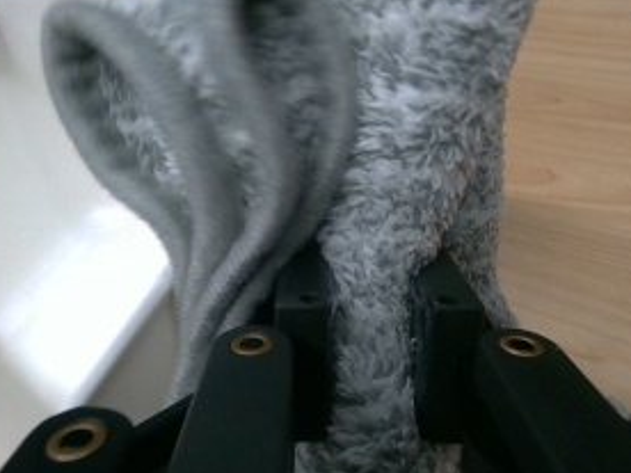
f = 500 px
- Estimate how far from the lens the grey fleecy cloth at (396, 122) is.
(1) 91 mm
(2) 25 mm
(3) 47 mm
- (1)
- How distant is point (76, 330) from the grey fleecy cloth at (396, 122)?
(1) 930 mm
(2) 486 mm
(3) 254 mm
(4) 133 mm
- (3)
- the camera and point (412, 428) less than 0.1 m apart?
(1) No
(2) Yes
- (2)
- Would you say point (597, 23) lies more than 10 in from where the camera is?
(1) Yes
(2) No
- (1)
